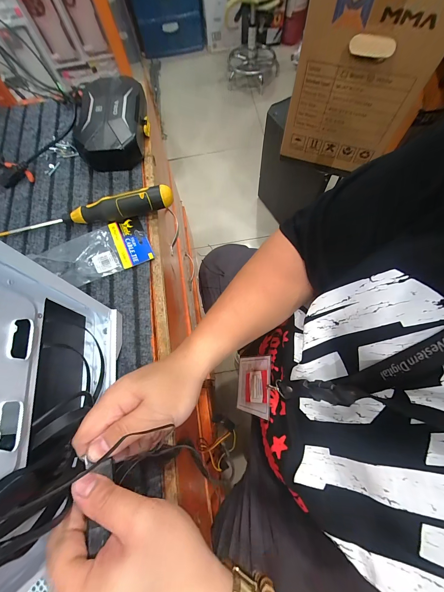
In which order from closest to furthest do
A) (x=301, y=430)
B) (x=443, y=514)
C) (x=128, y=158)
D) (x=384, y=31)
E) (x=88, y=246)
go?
(x=443, y=514) < (x=301, y=430) < (x=88, y=246) < (x=128, y=158) < (x=384, y=31)

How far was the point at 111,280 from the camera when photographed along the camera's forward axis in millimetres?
389

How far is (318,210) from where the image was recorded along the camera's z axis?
0.328 m

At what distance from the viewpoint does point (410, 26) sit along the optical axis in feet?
1.546

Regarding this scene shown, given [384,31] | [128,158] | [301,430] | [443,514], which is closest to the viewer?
[443,514]

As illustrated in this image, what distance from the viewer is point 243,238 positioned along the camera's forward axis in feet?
4.262

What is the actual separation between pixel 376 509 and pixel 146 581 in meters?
0.197

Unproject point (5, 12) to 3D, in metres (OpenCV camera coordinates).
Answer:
(-0.609, -0.798, 0.718)

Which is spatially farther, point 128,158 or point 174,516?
point 128,158

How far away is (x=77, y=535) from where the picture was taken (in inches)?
7.50

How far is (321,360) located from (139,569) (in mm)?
247

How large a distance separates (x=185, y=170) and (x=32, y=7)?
0.861m

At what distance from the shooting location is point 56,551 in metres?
0.178

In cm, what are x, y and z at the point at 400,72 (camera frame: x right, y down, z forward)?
(37.6, -47.1, 53.8)

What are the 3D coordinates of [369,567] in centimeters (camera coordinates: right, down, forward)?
(13.0, 24.0, 22.5)

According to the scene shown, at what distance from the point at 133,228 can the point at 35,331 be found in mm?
236

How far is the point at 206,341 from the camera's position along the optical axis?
0.288 metres

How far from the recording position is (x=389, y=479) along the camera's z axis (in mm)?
219

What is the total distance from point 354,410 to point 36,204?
1.883ft

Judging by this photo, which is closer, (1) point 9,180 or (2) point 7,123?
(1) point 9,180

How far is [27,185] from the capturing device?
0.460 metres

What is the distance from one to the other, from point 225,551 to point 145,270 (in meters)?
0.519

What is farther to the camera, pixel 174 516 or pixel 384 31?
pixel 384 31
